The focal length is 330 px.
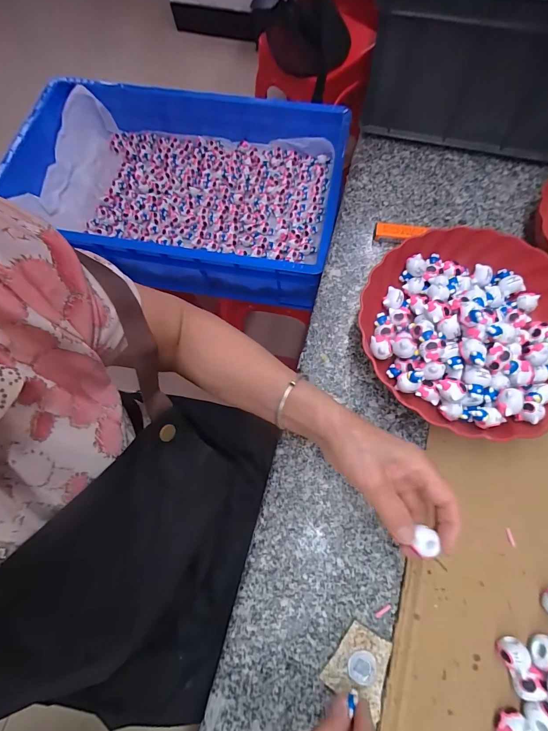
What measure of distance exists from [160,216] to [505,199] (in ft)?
2.15

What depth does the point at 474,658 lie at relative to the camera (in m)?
0.28

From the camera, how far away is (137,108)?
80.1 cm

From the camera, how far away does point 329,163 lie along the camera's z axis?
0.74 metres

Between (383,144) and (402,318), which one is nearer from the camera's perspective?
(402,318)

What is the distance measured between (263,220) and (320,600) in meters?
0.67

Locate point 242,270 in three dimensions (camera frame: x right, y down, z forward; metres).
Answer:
(-0.054, -0.173, 0.602)

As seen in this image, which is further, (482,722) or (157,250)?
(157,250)

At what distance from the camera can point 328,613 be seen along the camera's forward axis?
0.31 meters

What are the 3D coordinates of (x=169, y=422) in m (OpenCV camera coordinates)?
(-0.092, 0.052, 0.301)

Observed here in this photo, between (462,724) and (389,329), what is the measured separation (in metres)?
0.36

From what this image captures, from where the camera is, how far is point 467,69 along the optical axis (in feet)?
1.28

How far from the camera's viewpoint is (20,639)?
205 millimetres

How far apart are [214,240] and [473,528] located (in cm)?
66.5

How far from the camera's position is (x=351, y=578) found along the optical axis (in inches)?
12.40

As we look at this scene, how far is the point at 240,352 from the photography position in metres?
0.33

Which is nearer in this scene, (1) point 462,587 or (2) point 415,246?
(1) point 462,587

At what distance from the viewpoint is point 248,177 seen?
2.476 ft

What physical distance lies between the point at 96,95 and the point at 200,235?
0.46m

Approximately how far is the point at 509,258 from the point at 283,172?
54.9cm

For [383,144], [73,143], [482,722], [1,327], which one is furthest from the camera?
[73,143]

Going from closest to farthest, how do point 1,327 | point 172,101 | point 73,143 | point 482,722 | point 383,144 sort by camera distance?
point 1,327 < point 482,722 < point 383,144 < point 172,101 < point 73,143

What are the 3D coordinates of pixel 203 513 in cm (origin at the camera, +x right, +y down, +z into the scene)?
(-6.6, 14.3, 32.1)
